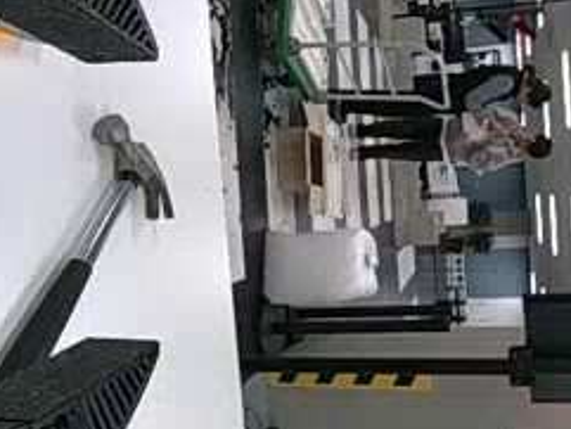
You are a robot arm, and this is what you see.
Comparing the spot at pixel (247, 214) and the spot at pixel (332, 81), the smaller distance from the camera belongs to the spot at pixel (247, 214).
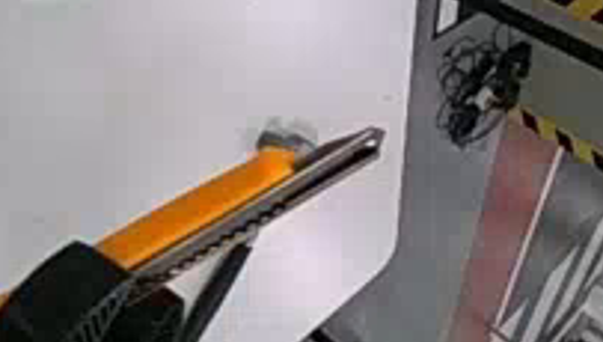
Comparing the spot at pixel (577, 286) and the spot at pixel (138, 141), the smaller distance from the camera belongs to the spot at pixel (138, 141).
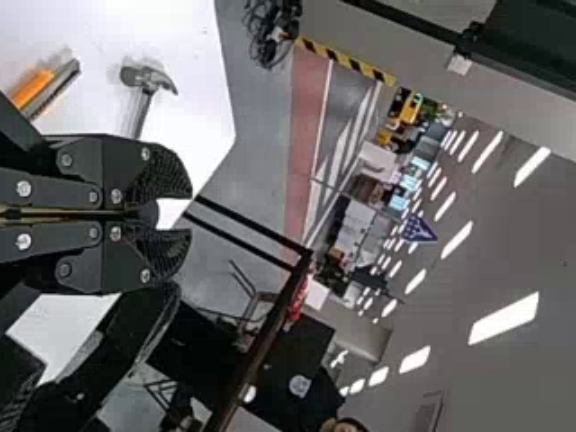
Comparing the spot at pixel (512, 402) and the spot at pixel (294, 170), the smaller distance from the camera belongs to the spot at pixel (512, 402).
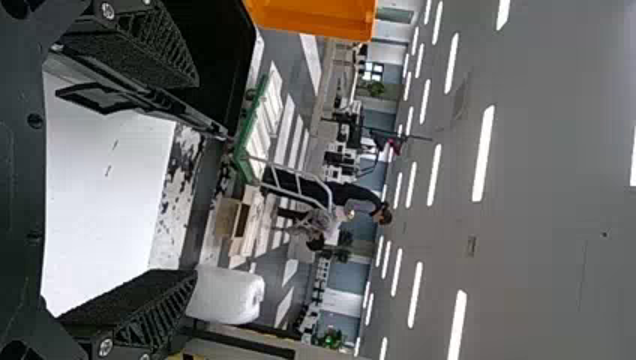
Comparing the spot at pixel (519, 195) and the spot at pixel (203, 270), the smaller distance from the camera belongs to the spot at pixel (203, 270).
